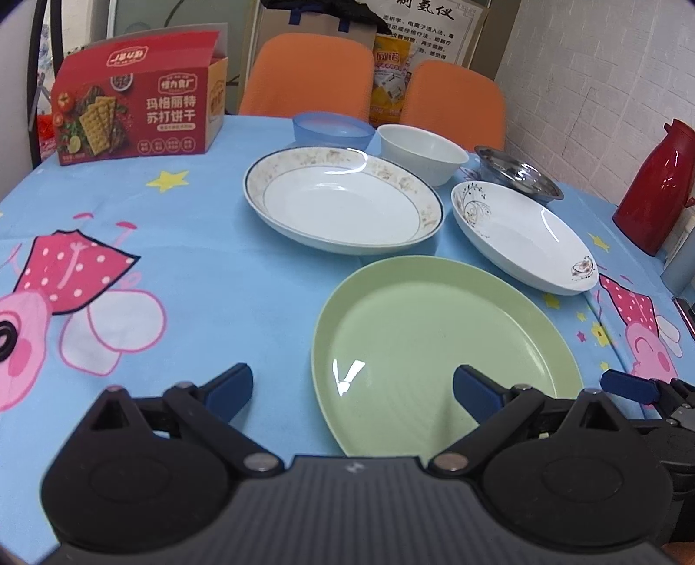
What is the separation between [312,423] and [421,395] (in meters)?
0.06

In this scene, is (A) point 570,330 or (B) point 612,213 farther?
(B) point 612,213

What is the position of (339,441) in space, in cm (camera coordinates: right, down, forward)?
(-0.8, 6.6, 12.9)

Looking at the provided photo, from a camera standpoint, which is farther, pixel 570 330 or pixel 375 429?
pixel 570 330

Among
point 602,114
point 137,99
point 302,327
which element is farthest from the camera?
point 602,114

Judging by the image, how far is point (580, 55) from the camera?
63.6 centimetres

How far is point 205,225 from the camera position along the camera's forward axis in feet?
0.78

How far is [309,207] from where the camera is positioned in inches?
10.94

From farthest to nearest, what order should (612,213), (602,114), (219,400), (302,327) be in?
(602,114) > (612,213) > (302,327) > (219,400)

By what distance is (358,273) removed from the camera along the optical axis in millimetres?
202

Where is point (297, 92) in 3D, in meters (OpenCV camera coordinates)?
(-0.168, -0.540, 0.764)

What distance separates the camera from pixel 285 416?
0.15 m

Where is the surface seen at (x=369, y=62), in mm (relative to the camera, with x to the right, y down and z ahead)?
(31, -623, 735)

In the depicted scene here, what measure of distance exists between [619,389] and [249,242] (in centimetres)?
30.5

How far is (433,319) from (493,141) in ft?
3.09

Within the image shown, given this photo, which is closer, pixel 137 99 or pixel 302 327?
pixel 302 327

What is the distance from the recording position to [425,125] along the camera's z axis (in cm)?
86.6

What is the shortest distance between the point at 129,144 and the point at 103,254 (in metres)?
0.19

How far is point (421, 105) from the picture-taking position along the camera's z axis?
83.6 centimetres

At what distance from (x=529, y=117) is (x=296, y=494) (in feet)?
4.24

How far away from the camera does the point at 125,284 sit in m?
0.18

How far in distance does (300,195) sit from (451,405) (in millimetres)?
219

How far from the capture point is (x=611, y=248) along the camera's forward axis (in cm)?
40.8
